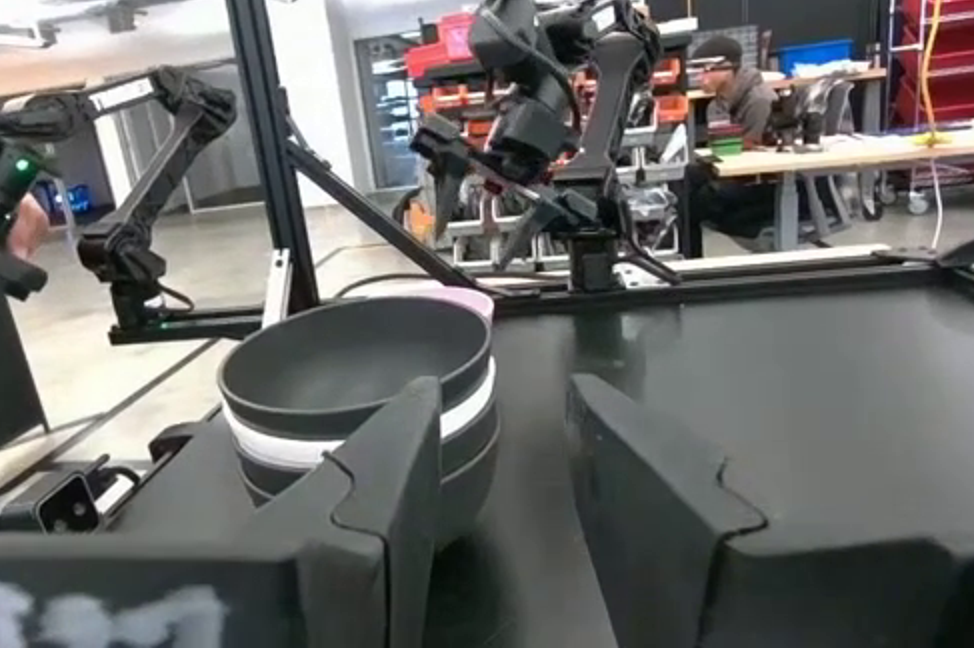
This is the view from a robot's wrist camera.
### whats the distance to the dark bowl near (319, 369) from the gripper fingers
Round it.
32 cm.

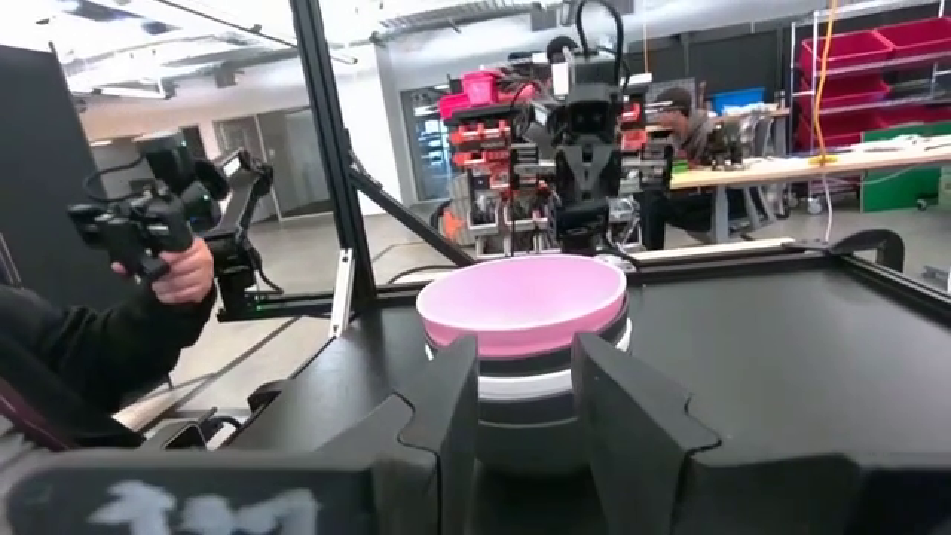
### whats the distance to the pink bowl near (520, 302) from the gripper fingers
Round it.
31 cm.

